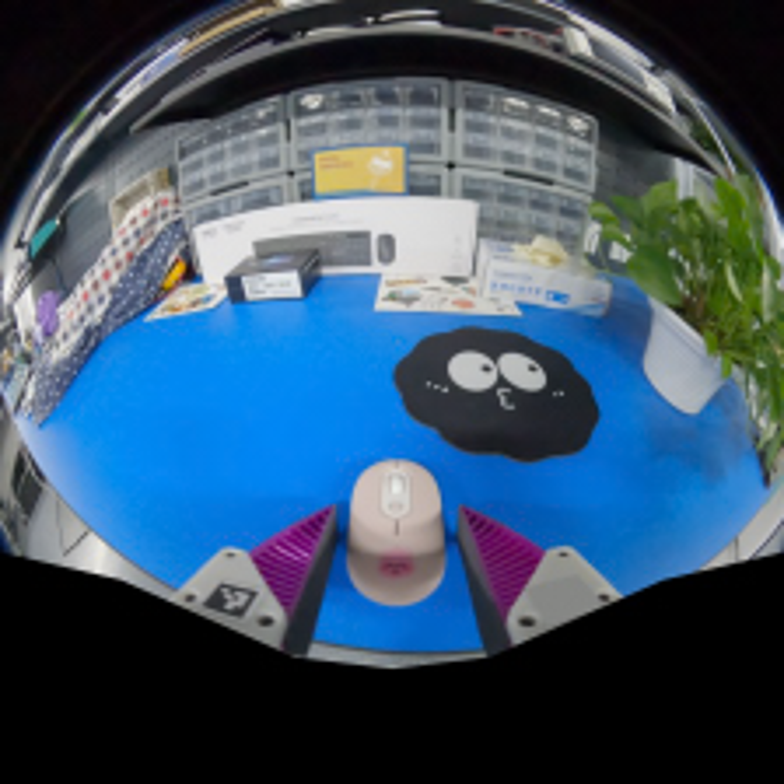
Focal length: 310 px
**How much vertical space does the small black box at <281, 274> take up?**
It stands 5.5 cm high.

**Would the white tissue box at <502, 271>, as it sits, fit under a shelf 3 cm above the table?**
no

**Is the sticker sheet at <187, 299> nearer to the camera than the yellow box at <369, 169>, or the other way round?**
The yellow box is the nearer one.

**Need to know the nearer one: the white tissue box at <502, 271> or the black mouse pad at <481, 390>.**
The black mouse pad is in front.

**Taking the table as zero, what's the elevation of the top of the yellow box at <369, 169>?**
Its top is 22.0 cm up.

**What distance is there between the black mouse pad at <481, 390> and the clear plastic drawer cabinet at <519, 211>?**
Looks like 40.0 cm.

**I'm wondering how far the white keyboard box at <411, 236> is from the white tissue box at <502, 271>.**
Somewhere around 16.0 cm.

